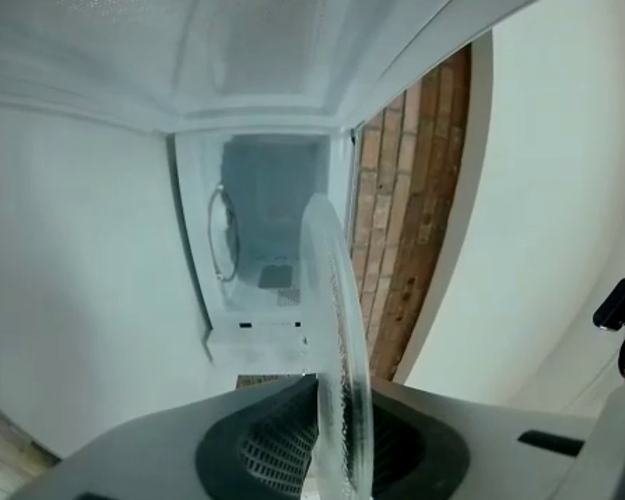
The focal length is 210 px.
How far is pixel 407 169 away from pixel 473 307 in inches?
22.56

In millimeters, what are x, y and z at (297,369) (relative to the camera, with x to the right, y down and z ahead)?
(-30, 229, 367)

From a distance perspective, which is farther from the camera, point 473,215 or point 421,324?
point 421,324

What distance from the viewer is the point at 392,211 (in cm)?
64.9

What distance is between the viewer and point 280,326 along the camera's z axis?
1.179 ft

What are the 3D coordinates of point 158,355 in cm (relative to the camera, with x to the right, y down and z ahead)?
(-22.5, 14.9, 24.7)

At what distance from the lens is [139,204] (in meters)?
0.218

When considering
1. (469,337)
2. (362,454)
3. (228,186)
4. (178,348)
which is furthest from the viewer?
(469,337)

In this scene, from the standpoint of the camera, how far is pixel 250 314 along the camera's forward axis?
0.355m

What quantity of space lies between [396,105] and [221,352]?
29.85 inches

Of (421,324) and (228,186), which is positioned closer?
(228,186)

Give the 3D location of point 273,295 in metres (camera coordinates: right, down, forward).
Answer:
(-0.073, 0.084, 0.383)

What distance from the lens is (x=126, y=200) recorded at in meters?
0.196

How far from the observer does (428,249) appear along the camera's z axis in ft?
2.338

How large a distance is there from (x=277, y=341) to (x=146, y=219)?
0.906ft

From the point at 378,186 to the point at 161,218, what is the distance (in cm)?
56.0

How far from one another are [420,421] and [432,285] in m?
0.747

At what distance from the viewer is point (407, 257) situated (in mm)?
718

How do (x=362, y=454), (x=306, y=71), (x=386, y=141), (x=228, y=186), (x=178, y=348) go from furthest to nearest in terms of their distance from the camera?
(x=386, y=141) → (x=228, y=186) → (x=178, y=348) → (x=306, y=71) → (x=362, y=454)

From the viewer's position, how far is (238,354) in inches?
13.86

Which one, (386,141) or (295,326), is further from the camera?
(386,141)

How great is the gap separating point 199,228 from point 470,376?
4.745ft

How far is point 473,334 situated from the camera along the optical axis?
742mm
